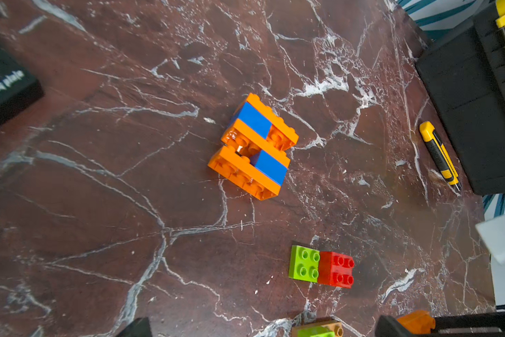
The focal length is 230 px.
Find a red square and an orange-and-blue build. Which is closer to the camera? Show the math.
Red square: at (336, 265), depth ~ 24.1 cm
Orange-and-blue build: at (253, 162), depth ~ 21.3 cm
Compare the depths: 21.3 < 24.1
Closer to the camera: orange-and-blue build
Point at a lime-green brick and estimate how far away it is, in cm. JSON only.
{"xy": [304, 263], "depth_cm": 24.6}
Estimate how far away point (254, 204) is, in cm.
23.6
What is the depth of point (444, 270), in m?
0.42
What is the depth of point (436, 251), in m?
0.42
